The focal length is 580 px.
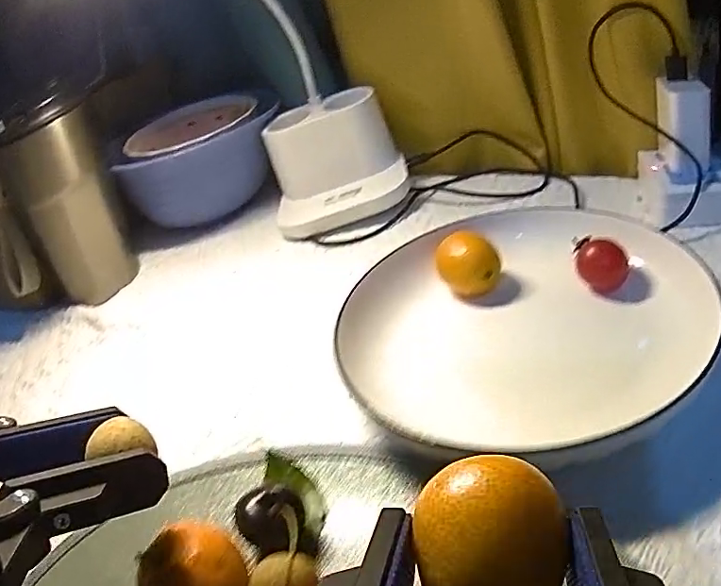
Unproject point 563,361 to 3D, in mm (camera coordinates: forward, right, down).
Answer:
(240, 87, 29)

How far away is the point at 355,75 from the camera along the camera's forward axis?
0.430 metres

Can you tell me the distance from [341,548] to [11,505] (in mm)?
116

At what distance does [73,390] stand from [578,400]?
0.963 ft

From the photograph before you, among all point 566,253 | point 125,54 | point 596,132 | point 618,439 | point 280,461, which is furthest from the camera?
point 125,54

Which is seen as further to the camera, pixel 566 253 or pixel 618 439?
pixel 566 253

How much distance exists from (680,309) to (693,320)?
13 millimetres

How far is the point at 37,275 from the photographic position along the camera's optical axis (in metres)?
0.402

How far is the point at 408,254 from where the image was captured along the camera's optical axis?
305 millimetres

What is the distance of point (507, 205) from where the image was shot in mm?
382

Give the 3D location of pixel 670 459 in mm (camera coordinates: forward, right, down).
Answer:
(186, 113, 60)

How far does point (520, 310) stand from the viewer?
275 millimetres

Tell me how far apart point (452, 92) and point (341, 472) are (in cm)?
28.9

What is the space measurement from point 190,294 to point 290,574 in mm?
254

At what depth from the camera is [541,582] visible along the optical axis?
9.2cm

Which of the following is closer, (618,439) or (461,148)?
(618,439)

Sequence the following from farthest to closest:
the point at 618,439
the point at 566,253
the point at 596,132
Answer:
the point at 596,132 > the point at 566,253 > the point at 618,439

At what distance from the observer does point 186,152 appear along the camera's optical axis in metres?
0.401

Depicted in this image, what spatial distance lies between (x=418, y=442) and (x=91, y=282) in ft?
1.018

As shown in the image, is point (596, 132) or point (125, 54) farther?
point (125, 54)

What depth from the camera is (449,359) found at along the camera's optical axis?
26.0 cm

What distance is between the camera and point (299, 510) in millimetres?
196

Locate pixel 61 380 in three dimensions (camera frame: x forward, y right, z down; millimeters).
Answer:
(345, -199, 49)
